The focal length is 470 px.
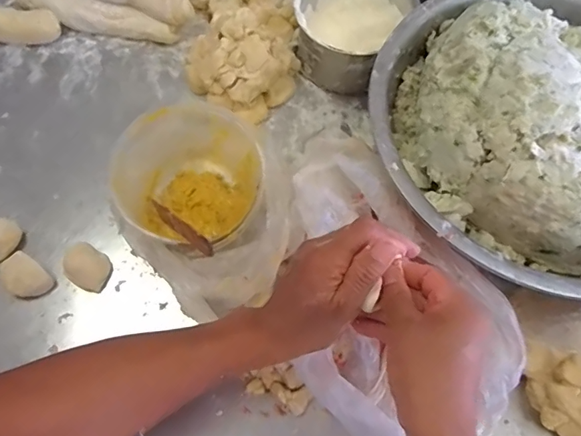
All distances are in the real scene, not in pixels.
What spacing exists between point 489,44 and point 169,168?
383mm

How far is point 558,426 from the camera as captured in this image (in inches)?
18.80

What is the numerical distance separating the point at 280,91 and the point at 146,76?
0.609 ft

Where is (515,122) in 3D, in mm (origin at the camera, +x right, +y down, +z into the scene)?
(213, -91, 461)

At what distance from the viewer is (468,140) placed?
19.27 inches

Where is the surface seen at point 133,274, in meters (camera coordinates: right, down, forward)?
(-0.183, 0.066, 0.541)

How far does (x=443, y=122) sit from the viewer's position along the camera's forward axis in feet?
1.680

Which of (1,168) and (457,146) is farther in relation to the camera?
(1,168)

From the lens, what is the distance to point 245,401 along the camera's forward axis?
49.4 cm

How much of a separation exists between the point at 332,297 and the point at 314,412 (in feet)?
0.632

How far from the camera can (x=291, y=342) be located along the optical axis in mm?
385

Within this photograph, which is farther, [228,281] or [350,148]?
[350,148]

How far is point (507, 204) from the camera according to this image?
48.5 cm

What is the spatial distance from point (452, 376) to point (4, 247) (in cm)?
48.9

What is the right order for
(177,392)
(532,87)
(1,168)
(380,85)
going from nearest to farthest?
1. (177,392)
2. (532,87)
3. (380,85)
4. (1,168)

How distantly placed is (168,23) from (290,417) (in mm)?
532

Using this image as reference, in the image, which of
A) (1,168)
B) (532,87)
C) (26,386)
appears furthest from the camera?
(1,168)

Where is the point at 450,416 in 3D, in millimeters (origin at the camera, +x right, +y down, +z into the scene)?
(104, 129, 314)

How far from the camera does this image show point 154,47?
664 millimetres

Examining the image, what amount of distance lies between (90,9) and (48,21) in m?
0.061

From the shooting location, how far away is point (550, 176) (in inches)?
18.03

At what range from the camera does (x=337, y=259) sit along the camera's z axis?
0.368 m

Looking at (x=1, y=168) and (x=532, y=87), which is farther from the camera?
(x=1, y=168)
